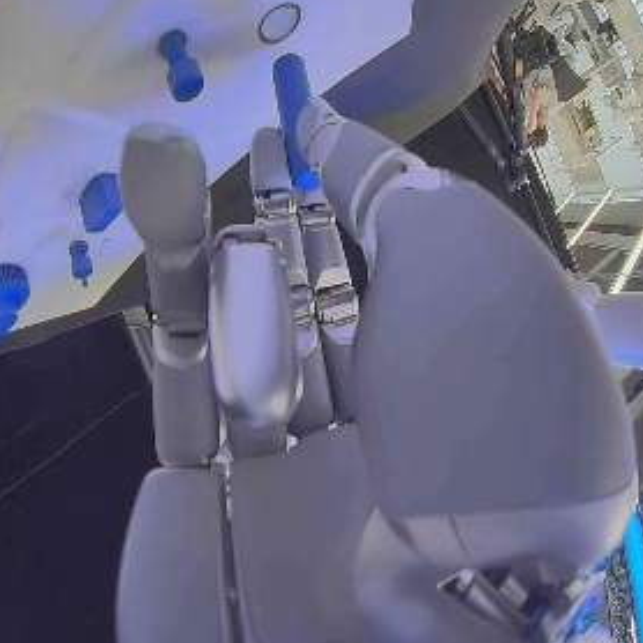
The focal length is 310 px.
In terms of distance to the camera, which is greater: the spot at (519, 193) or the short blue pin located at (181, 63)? the spot at (519, 193)
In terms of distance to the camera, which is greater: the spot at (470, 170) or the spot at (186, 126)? the spot at (470, 170)
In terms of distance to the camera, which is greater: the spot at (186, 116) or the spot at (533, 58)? the spot at (533, 58)
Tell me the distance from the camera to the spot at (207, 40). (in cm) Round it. about 11 centimeters
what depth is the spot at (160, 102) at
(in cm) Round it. about 13 centimeters
